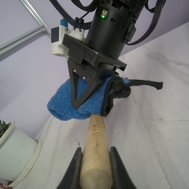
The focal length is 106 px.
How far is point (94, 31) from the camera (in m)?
0.140
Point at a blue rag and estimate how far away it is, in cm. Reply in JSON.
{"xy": [63, 106], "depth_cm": 20.1}
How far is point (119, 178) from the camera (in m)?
0.062
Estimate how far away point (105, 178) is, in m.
0.066
